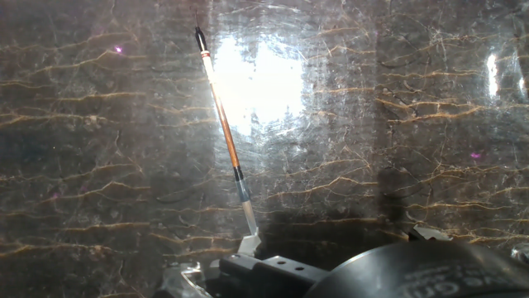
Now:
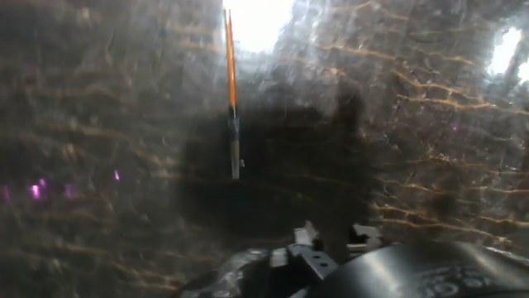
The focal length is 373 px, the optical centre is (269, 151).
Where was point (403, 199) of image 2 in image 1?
[431, 221]
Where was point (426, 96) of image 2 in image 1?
[416, 115]
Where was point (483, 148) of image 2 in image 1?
[492, 150]
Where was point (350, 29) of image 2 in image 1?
[325, 73]
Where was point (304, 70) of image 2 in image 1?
[294, 119]
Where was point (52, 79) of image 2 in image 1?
[72, 185]
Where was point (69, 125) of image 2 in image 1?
[94, 224]
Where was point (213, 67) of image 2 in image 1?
[211, 137]
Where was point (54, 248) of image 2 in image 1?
out of view
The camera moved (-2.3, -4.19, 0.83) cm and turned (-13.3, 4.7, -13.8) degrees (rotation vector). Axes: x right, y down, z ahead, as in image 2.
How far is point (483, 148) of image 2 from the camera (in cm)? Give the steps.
In image 1: (492, 150)
Lens distortion: small
Without the rotation = (492, 150) rotated by (13.3, -4.7, 13.8) degrees = (459, 113)
Shift in y = 113 - 148 = -35 px
Pixels from centre = 113 - 151 = -38 px
Depth = (focal length * move down - pixels from centre * move ahead) / shift = (373 * (-4.19) - (-38) * 0.83) / (-35) = (-1562.87 - (-31.54)) / (-35) = -1531.33 / (-35) = 43.8 cm
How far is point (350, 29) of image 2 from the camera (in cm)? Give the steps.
In image 1: (325, 73)
Lens distortion: small
Without the rotation = (325, 73) rotated by (13.3, -4.7, 13.8) degrees = (326, -8)
Shift in y = -8 - 29 = -37 px
Pixels from centre = -8 - 151 = -159 px
Depth = (focal length * move down - pixels from centre * move ahead) / shift = (373 * (-4.19) - (-159) * 0.83) / (-37) = (-1562.87 - (-131.97)) / (-37) = -1430.9 / (-37) = 38.7 cm
